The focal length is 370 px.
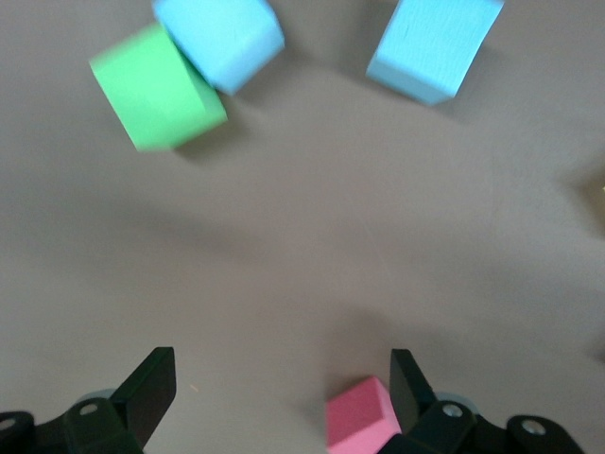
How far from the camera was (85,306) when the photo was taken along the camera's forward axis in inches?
14.22

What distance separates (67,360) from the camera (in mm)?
377

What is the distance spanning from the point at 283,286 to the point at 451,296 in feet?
0.511

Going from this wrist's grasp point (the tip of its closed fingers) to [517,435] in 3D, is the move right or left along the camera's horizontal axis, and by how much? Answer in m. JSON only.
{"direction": "right", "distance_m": 0.064}

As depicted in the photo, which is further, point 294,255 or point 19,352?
point 19,352

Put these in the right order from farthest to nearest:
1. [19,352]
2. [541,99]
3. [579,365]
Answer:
[19,352] > [579,365] > [541,99]

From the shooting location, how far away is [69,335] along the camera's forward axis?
0.370 m

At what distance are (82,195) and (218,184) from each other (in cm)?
12.9

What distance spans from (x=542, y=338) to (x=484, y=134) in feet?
0.652

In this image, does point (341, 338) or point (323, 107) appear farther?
point (341, 338)

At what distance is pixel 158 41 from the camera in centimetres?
24.7

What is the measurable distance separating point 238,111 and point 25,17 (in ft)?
0.626

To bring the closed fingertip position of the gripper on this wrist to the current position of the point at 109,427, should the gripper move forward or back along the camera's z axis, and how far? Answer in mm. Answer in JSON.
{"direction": "back", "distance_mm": 70}

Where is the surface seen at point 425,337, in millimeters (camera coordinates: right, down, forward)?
(115, 101, 348)

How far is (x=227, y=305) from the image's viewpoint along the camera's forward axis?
1.154ft

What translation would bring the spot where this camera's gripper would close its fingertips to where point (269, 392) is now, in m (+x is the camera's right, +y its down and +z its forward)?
(-0.026, 0.103, 0.208)

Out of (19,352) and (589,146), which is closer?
(589,146)

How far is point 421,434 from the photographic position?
0.300 feet

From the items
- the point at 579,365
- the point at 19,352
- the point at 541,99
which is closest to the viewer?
the point at 541,99

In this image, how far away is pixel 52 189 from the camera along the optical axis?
0.336 m

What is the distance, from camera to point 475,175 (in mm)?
311

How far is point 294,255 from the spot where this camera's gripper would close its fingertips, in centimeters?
17.7

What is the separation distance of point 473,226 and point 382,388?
0.176 metres

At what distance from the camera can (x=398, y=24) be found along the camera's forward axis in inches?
9.25

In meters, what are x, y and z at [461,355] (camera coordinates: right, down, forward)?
(0.150, 0.119, 0.350)

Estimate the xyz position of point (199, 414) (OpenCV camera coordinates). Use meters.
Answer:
(-0.111, 0.193, 0.383)

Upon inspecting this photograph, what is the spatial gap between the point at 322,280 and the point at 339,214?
0.064 meters
